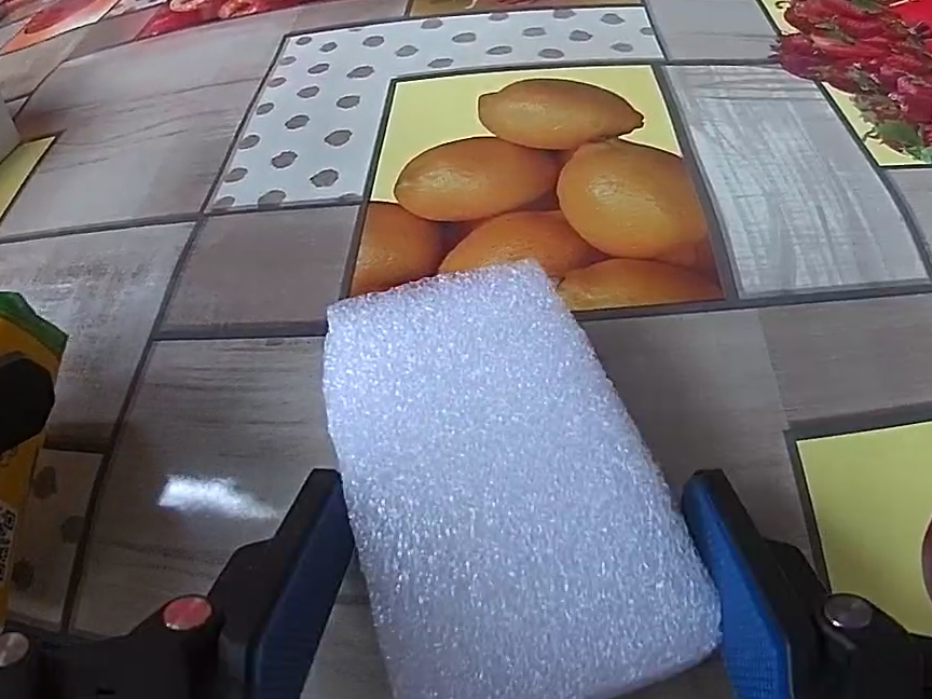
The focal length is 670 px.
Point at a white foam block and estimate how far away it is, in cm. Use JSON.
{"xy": [504, 506], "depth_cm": 10.7}
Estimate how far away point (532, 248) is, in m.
0.176
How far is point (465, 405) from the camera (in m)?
0.121
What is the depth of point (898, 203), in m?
0.175
